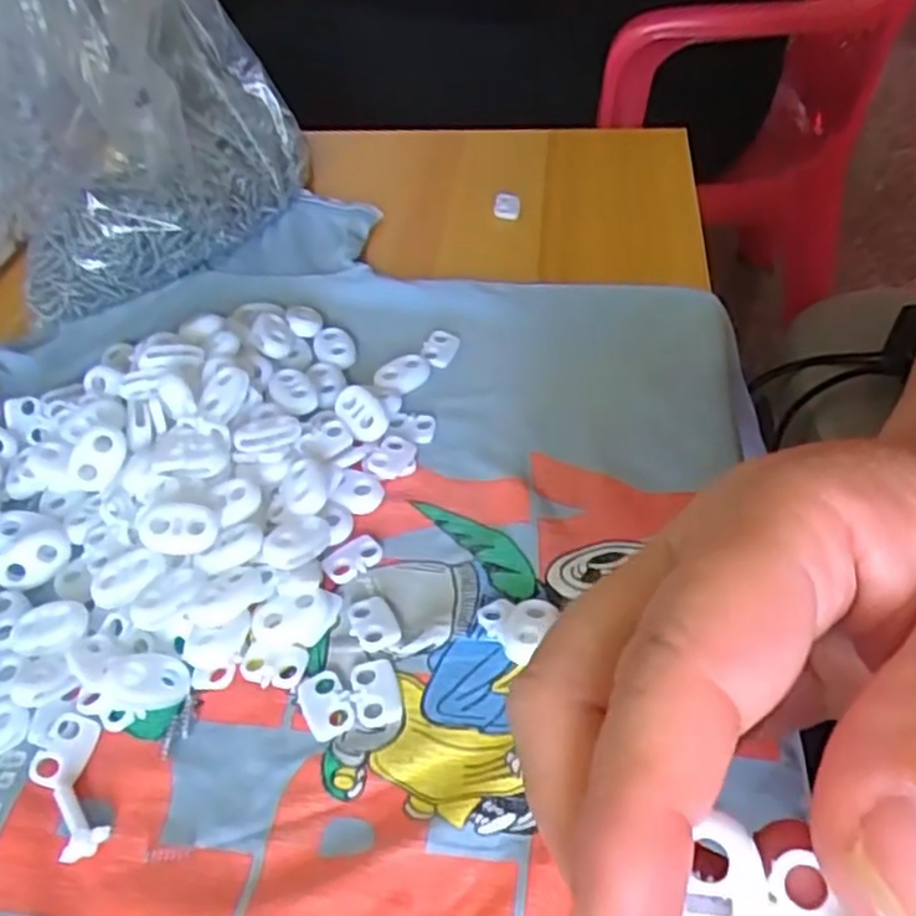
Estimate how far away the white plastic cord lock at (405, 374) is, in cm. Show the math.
Edge pixels: (376, 386), (427, 361)
Physical span: about 2.2 cm
Span in the image = sqrt((427 - 376)^2 + (386 - 361)^2) = 57 px
Focal length: about 790 px
Distance = focal length * physical span / span in the image = 790 * 2.2 / 57 = 30.5 cm
